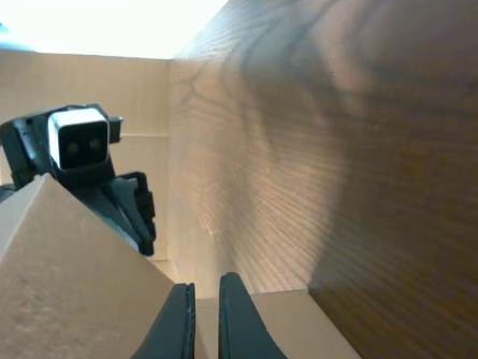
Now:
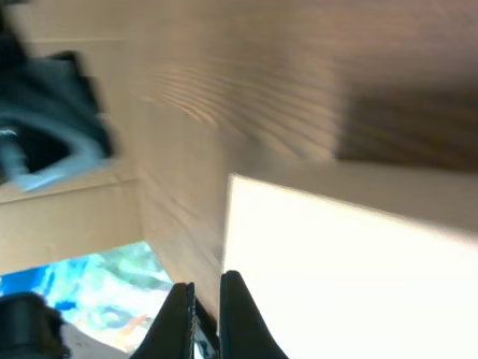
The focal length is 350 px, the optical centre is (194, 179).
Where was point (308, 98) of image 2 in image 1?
[261, 246]
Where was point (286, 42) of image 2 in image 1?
[251, 193]
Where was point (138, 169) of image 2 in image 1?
[168, 249]
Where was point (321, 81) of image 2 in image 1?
[267, 236]
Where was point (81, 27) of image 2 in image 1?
[134, 123]
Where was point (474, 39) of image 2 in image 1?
[339, 251]
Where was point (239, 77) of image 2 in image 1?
[226, 206]
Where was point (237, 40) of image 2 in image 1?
[227, 176]
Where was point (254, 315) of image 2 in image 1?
on the gripper
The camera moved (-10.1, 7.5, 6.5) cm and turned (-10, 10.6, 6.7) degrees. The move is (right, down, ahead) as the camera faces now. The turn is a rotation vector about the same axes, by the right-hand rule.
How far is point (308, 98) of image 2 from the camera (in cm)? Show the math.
In image 1: (261, 246)
Lens distortion: small
Without the rotation = (261, 246) rotated by (10, -10.6, -6.7) degrees = (198, 179)
Shift in x = 198 − 308 = -110 px
Pixels from centre = 198 − 194 = 4 px
Depth = (focal length × move right − pixels from centre × move ahead) / shift = (350 × (-10.1) − 4 × 6.5) / (-110) = (-3535 − 26) / (-110) = -3561 / (-110) = 32.4 cm
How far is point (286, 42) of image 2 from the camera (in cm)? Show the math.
In image 1: (251, 193)
Lens distortion: small
Without the rotation = (251, 193) rotated by (10, -10.6, -6.7) degrees = (184, 129)
Shift in x = 184 − 286 = -102 px
Pixels from centre = 184 − 194 = -10 px
Depth = (focal length × move right − pixels from centre × move ahead) / shift = (350 × (-10.1) − (-10) × 6.5) / (-102) = (-3535 − (-65)) / (-102) = -3470 / (-102) = 34.0 cm
